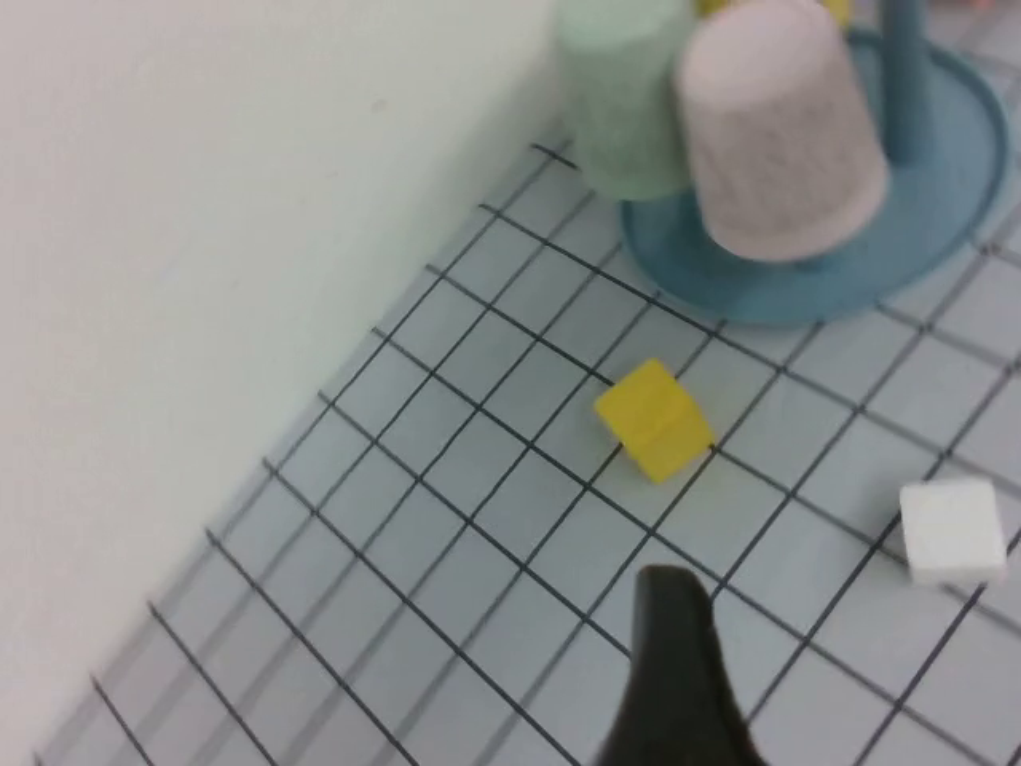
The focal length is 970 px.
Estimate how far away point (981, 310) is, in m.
0.46
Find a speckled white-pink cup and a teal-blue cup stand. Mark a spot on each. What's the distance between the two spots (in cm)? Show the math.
Speckled white-pink cup: pixel (777, 134), depth ≈ 37.4 cm
Teal-blue cup stand: pixel (942, 192), depth ≈ 48.7 cm
Difference across the image ≈ 11.2 cm
Depth difference = 48.7 − 37.4 = 11.3 cm
Straight-line distance = √(difference across the image² + depth difference²) = √(11.2² + 11.3²) = 15.9 cm
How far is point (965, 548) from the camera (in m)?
0.37
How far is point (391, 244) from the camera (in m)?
0.61
